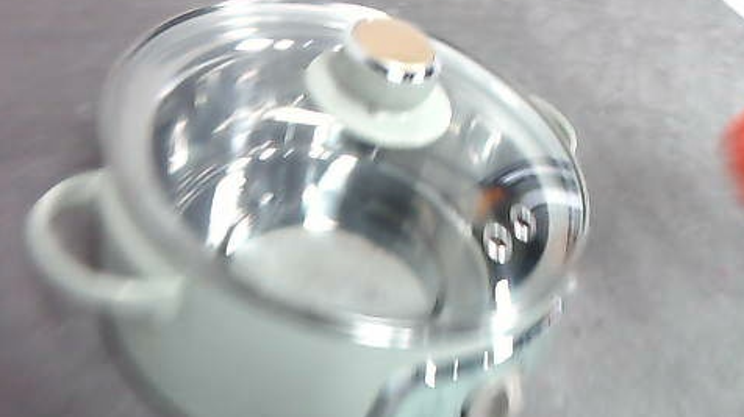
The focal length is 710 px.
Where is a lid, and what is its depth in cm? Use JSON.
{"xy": [316, 156], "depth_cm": 45.0}
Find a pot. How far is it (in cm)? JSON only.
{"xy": [341, 216], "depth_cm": 48.7}
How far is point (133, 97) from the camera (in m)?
0.334
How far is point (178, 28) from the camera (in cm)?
37.3
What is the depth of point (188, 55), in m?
0.369
